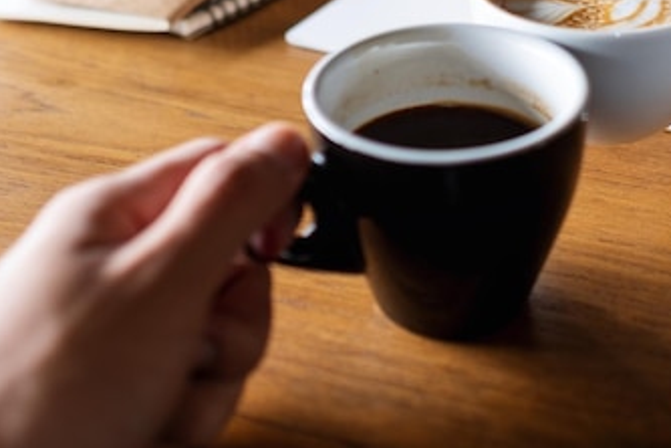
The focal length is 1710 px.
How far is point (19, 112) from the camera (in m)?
0.669
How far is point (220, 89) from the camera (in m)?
0.685
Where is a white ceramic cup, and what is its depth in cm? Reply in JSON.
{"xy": [617, 13], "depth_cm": 60.7}
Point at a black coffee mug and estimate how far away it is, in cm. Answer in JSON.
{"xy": [442, 170], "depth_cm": 50.2}
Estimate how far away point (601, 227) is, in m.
0.608
